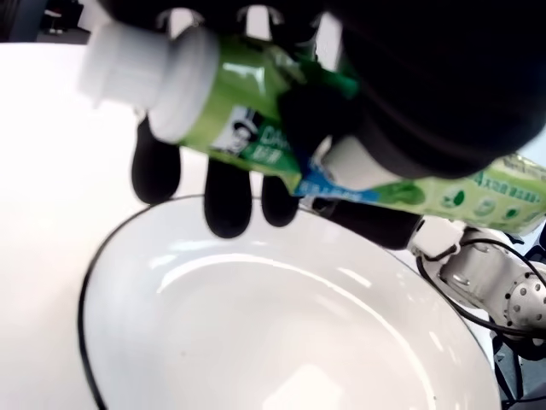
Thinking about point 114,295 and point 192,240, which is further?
point 192,240

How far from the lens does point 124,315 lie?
10.4 cm

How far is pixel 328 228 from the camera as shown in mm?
184

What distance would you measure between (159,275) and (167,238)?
1.5cm

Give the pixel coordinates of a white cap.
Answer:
[140, 72]

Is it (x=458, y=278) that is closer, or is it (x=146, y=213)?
(x=146, y=213)

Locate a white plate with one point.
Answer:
(255,342)

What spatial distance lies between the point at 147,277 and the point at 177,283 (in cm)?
1.5

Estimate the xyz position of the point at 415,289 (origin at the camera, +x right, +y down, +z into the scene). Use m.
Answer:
(0.075, 0.043, 0.170)

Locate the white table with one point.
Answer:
[43, 172]

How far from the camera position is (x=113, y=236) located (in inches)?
4.32

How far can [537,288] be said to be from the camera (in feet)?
0.545

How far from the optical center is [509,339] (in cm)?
17.6

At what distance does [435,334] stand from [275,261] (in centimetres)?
9.1

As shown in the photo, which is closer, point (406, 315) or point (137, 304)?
point (137, 304)

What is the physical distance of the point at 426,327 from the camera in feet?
0.526

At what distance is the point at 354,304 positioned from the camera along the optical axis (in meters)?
0.173

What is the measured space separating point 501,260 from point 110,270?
0.685 feet

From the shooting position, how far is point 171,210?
5.43 inches

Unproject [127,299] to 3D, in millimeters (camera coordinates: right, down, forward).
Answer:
(-48, 31, 108)

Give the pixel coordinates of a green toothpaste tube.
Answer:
[255, 128]
